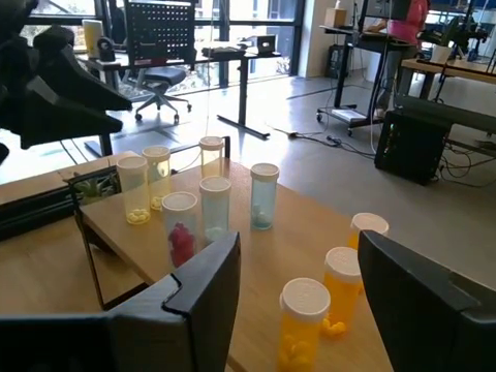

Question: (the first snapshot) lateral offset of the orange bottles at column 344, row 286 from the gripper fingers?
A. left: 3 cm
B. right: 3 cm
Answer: B. right: 3 cm

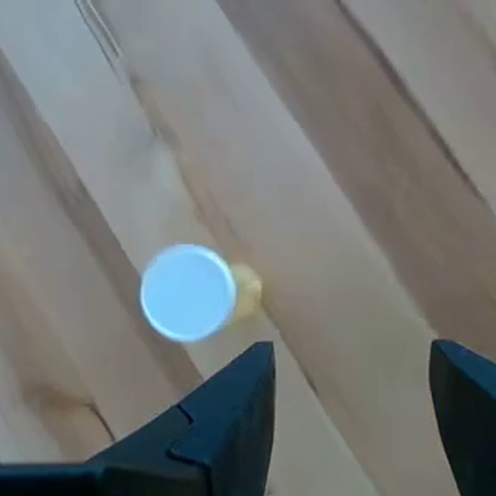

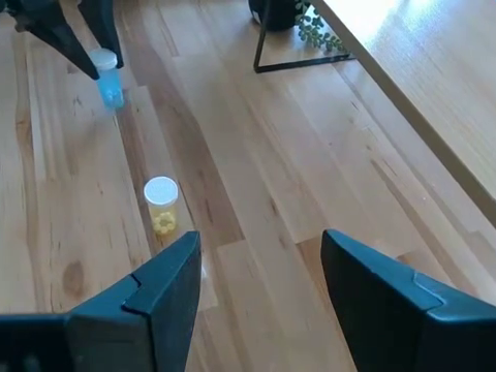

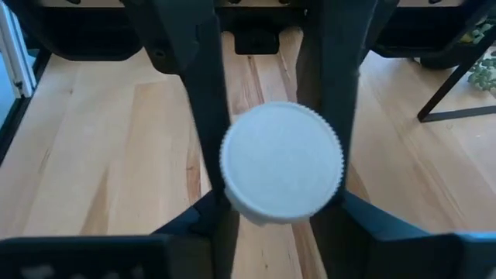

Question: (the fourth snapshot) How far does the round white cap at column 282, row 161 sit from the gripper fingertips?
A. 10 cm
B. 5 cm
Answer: B. 5 cm

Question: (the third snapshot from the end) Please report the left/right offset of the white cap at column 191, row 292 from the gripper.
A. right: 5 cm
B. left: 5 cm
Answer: B. left: 5 cm

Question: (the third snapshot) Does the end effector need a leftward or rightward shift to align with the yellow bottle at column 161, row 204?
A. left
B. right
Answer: A. left

